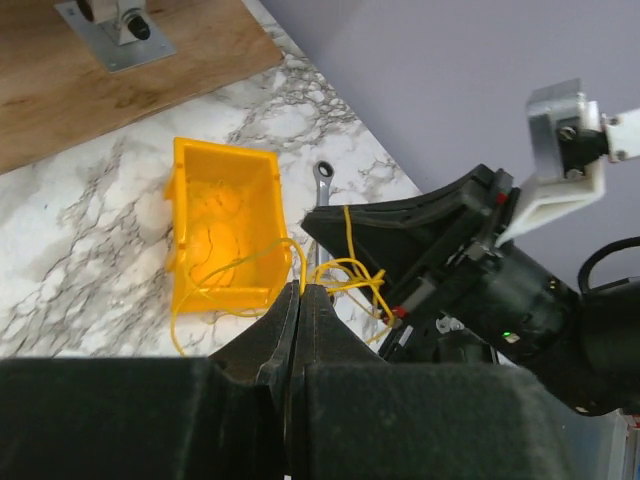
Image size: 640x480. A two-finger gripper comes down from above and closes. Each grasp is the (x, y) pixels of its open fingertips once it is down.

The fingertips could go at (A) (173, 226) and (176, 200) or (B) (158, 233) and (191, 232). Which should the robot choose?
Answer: B

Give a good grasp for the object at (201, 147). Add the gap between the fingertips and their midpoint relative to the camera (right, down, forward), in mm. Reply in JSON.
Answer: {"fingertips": [[159, 211], [189, 215]], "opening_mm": 31, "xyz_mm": [-158, -34, 417]}

